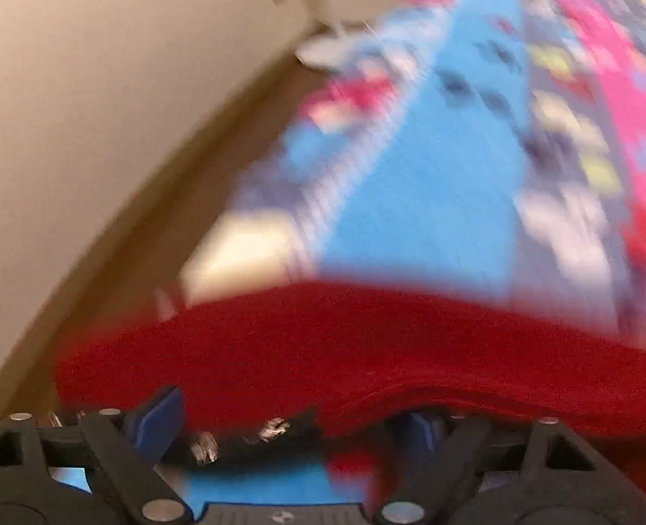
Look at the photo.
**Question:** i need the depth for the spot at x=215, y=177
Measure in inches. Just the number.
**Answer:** 45.3

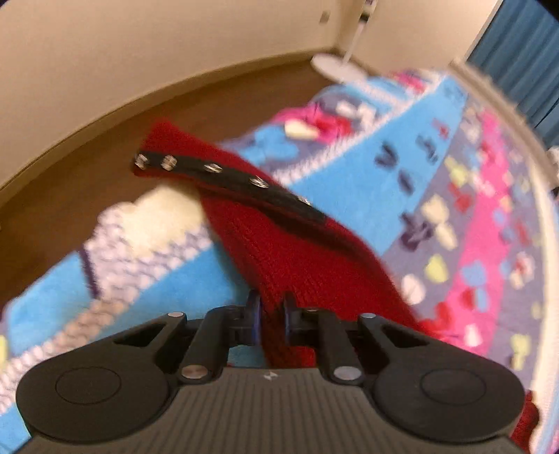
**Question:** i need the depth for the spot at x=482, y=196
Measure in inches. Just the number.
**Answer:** 13.1

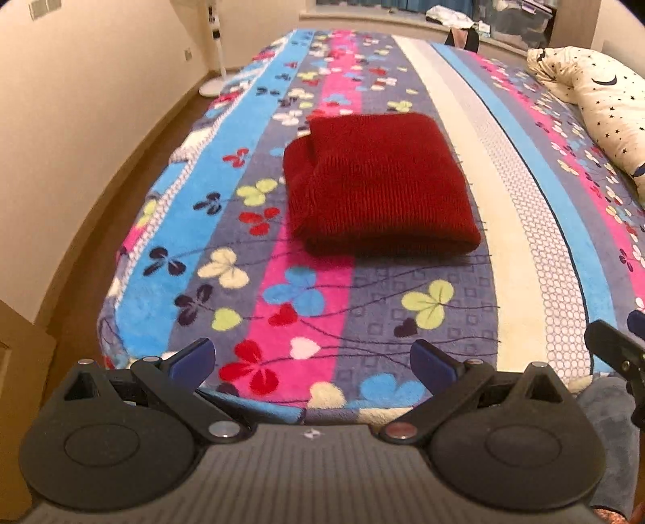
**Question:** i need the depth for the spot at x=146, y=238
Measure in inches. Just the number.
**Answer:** 16.8

